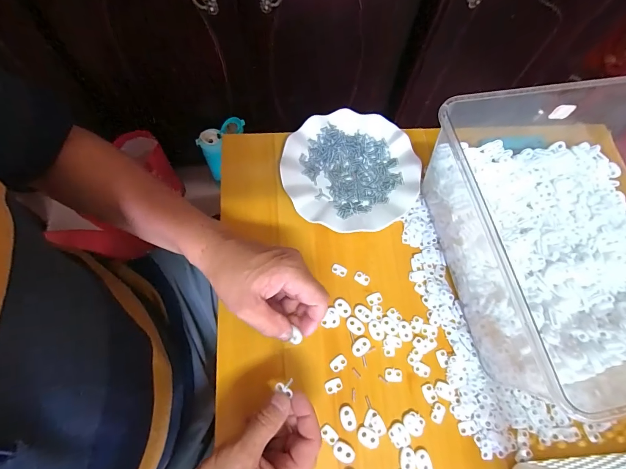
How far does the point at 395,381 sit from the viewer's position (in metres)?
0.38

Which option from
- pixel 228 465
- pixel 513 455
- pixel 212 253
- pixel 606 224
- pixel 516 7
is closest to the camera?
pixel 228 465

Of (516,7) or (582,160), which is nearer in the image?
(582,160)

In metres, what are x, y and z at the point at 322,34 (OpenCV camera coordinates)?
(0.020, -0.410, 0.693)

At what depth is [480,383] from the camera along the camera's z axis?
14.68 inches

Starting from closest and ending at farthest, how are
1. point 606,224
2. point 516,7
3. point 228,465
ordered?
point 228,465 → point 606,224 → point 516,7

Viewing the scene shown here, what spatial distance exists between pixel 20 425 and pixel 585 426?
508 mm

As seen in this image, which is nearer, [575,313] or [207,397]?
[575,313]

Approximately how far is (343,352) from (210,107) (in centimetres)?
68.5

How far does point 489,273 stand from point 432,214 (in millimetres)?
109

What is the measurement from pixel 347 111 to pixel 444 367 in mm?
357

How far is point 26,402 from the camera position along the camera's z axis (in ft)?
0.67

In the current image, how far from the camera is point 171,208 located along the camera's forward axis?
0.34 m

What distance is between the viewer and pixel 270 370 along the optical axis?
37.5 centimetres

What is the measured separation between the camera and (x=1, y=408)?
7.45 inches

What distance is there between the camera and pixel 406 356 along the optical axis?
38.5cm

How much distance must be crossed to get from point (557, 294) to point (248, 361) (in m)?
0.35

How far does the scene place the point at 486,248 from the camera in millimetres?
374

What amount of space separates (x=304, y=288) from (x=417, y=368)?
0.17 metres

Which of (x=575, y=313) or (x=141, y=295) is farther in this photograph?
(x=141, y=295)

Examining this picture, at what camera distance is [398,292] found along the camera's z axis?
16.32 inches

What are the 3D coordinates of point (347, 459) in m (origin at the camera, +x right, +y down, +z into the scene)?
(0.034, 0.228, 0.342)

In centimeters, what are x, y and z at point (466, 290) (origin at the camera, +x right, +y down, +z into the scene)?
(18.3, 6.6, 40.3)
